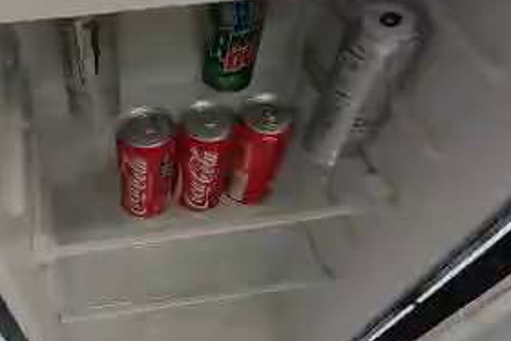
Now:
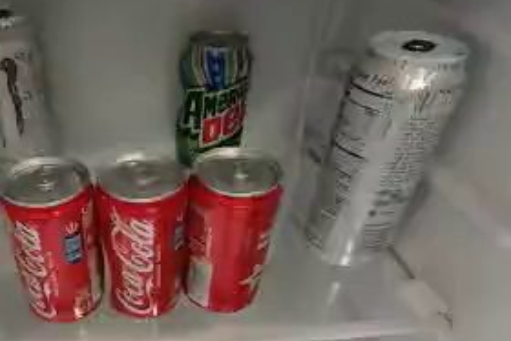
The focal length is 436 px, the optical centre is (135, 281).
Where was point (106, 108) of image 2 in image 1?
[148, 38]
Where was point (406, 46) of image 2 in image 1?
[382, 19]
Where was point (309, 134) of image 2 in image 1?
[308, 52]
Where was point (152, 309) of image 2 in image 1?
[205, 204]
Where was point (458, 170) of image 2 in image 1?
[410, 103]
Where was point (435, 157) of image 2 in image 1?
[395, 94]
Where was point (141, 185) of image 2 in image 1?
[208, 127]
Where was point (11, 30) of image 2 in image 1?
out of view
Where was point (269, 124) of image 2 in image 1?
[275, 44]
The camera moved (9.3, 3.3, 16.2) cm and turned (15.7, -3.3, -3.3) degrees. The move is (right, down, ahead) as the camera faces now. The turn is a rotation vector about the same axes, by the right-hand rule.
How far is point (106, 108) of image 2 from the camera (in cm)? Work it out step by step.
Match in image 1: (148, 38)
Lens distortion: small
With the camera's turn undone = (148, 38) rotated by (-15.7, 3.3, 3.3) degrees = (180, 178)
Shift in x = 180 - 106 = 74 px
Pixels from centre = 180 - 135 = 45 px
Depth = (focal length × move right - pixels from centre × move ahead) / shift = (436 × 9.3 - 45 × 16.2) / 74 = (4054.8 - 729) / 74 = 3325.8 / 74 = 44.9 cm
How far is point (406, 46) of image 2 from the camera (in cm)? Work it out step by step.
Match in image 1: (382, 19)
Lens distortion: small
With the camera's turn undone = (382, 19) rotated by (-15.7, 3.3, 3.3) degrees = (397, 169)
Shift in y = 169 - 46 = 123 px
Pixels from centre = 169 - 281 = -112 px
Depth = (focal length × move down - pixels from centre × move ahead) / shift = (436 × 3.3 - (-112) × 16.2) / 123 = (1438.8 - (-1814.4)) / 123 = 3253.2 / 123 = 26.4 cm
